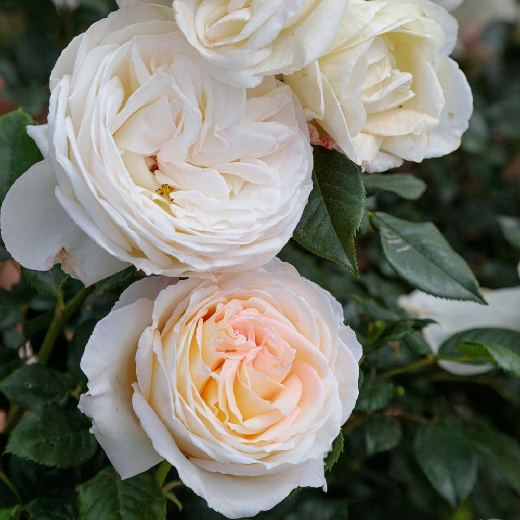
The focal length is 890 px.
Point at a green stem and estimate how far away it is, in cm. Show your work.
Location: (425, 363)
Opposite edges: (379, 375), (476, 358)
Apparent size = sqrt((476 - 379)^2 + (375 - 358)^2) = 98 px
True size: about 4.8 cm
Distance = focal length * true size / apparent size = 890 * 4.8 / 98 = 43.6 cm
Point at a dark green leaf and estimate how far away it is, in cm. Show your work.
Location: (333, 209)
Opposite edges: (332, 260), (335, 151)
Apparent size = sqrt((335 - 332)^2 + (260 - 151)^2) = 109 px
True size: about 3.9 cm
Distance = focal length * true size / apparent size = 890 * 3.9 / 109 = 31.8 cm
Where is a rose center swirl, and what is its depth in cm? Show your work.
Location: (249, 367)
Opposite edges: (235, 301), (265, 431)
Apparent size = sqrt((265 - 235)^2 + (431 - 301)^2) = 133 px
True size: about 4.5 cm
Distance = focal length * true size / apparent size = 890 * 4.5 / 133 = 30.1 cm
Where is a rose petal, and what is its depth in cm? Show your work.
Location: (118, 388)
Opposite edges: (115, 310), (121, 477)
Apparent size = sqrt((121 - 115)^2 + (477 - 310)^2) = 167 px
True size: about 5.5 cm
Distance = focal length * true size / apparent size = 890 * 5.5 / 167 = 29.3 cm
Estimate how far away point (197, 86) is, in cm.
29.0
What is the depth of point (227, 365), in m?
0.296
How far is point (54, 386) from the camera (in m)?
0.364
